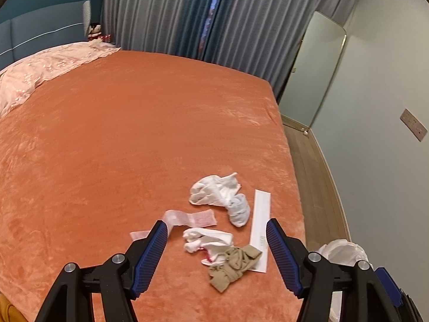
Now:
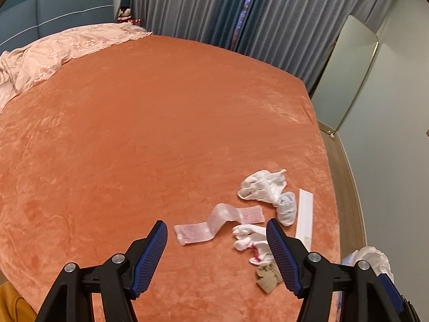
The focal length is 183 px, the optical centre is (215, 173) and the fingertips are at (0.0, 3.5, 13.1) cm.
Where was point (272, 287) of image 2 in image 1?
[224, 287]
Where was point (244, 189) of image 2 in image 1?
[194, 195]
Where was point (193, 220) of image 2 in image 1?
[147, 227]
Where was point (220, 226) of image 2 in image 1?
[170, 230]
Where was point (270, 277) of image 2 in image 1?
[220, 276]
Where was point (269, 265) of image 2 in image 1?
[221, 265]
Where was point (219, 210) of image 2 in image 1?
[167, 216]
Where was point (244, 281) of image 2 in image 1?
[197, 281]
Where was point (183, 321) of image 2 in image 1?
[143, 319]
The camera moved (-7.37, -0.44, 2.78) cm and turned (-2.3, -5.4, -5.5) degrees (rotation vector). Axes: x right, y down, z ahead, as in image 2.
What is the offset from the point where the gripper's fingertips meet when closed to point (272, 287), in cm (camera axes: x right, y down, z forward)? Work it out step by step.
Match in image 1: (224, 287)
Lens distortion: too large to triangulate
Depth by eye ≈ 25.9 cm
Right of the camera ≈ 9.8 cm
Down from the camera ≈ 19.7 cm
Offset = (right, down, depth) - fingertips = (9.8, 19.7, 25.9) - (0.0, 3.5, 13.1) = (9.8, 16.2, 12.8) cm
Between the fingers? no
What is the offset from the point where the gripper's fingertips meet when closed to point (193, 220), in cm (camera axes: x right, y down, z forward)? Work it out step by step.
Match in image 1: (147, 227)
Lens distortion: too large to triangulate
Depth by eye ≈ 33.3 cm
Right of the camera ≈ -4.1 cm
Down from the camera ≈ 8.8 cm
Offset = (right, down, depth) - fingertips = (-4.1, 8.8, 33.3) - (0.0, 3.5, 13.1) = (-4.1, 5.3, 20.2) cm
Between the fingers? no
